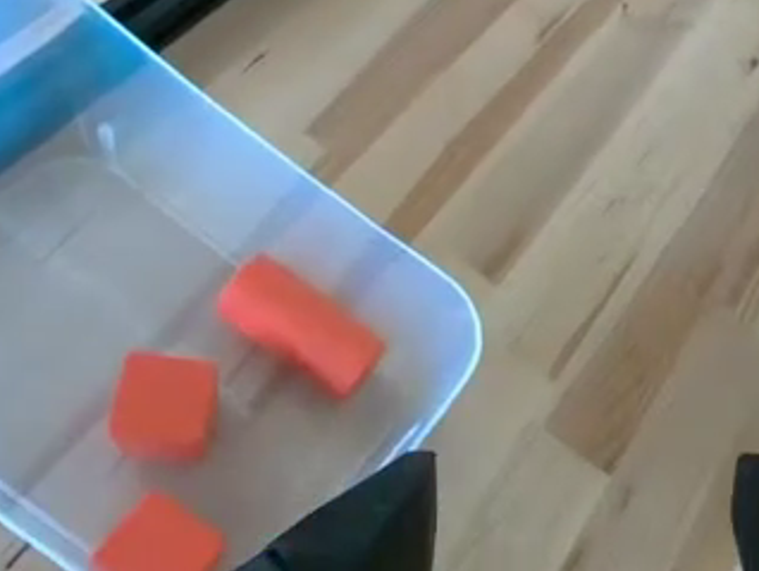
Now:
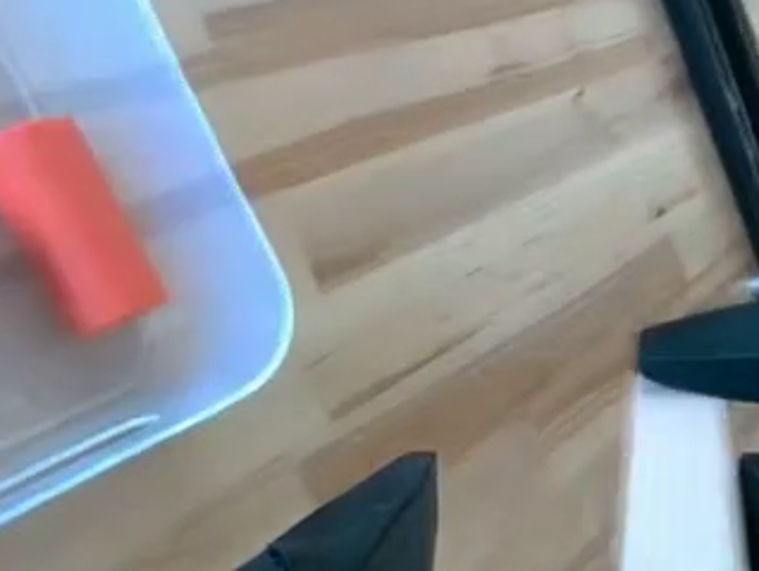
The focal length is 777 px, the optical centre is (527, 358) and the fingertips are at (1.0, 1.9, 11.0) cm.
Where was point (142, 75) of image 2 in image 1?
[290, 197]
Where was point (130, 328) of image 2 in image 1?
[372, 379]
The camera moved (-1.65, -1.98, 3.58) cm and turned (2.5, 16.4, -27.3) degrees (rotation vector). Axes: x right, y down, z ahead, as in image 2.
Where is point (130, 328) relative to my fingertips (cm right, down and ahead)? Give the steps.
In image 1: (372, 379)
Lens distortion: small
With the camera's turn undone = (372, 379) rotated by (-2.5, -16.4, 27.3) degrees = (129, 279)
Shift in y = 279 - 328 = -49 px
Pixels from centre = 279 - 358 = -79 px
Depth = (focal length * move down - pixels from centre * move ahead) / shift = (777 * (-1.98) - (-79) * 3.58) / (-49) = (-1538.46 - (-282.82)) / (-49) = -1255.64 / (-49) = 25.6 cm
Right of the camera ≈ -13.2 cm
Down from the camera ≈ -1.0 cm
Offset = (right, down, depth) - fingertips = (-13.2, -1.0, 25.6) - (1.0, 1.9, 11.0) = (-14.2, -2.9, 14.6) cm
If I closed now, would that point be between the fingertips? no
